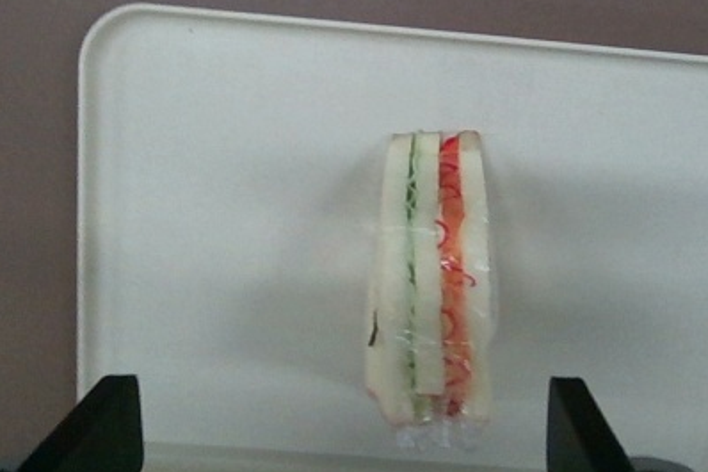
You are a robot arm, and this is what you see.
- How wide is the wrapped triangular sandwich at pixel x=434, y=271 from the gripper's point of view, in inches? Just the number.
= 2.2
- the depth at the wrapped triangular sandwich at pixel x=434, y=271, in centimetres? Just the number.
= 31.5
